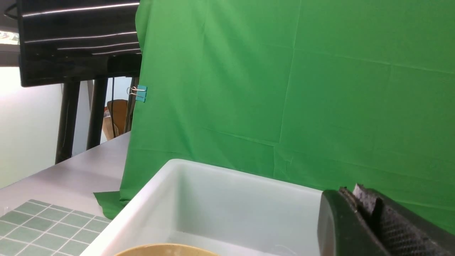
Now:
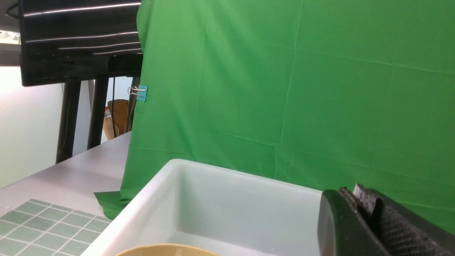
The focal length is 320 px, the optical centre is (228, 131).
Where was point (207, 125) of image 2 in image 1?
[206, 125]
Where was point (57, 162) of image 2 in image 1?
[57, 162]
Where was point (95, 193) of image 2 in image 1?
[94, 193]
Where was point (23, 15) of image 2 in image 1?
[22, 15]
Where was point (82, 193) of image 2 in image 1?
[81, 194]
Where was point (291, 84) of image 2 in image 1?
[290, 83]
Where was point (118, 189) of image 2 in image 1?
[118, 189]
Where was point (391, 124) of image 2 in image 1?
[390, 124]
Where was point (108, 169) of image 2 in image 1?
[107, 169]
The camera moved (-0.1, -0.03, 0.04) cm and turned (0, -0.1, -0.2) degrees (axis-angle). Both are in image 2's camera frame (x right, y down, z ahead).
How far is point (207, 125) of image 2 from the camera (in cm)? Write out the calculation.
Match in image 1: (206, 125)
Lens distortion: small
With the camera's turn undone = (206, 125) rotated by (0, 0.1, 0.2) degrees = (207, 125)
Shift in x = 207 − 207 = 0 px, too small to triangulate
Depth ≈ 63.3 cm
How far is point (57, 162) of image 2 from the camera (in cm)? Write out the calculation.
Match in image 1: (57, 162)
Lens distortion: small
With the camera's turn undone = (57, 162) rotated by (0, 0.1, 0.2) degrees = (58, 161)
Shift in x = 58 − 57 = 1 px, too small to triangulate
Depth ≈ 103.7 cm
